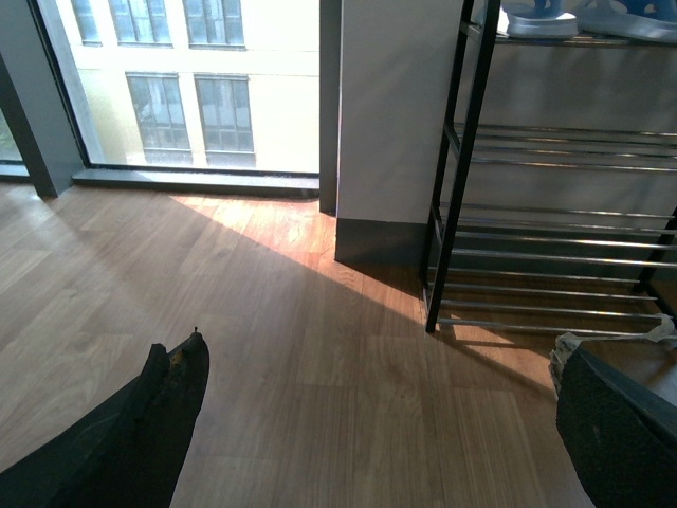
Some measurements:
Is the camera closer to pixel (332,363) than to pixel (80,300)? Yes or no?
Yes
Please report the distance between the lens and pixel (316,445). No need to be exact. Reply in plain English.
About 644 mm from the camera.
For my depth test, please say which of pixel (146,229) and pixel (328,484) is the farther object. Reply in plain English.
Pixel (146,229).
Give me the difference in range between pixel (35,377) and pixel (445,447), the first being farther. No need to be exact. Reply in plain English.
99 mm more distance.
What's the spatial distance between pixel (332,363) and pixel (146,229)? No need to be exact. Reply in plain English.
I get 693 mm.
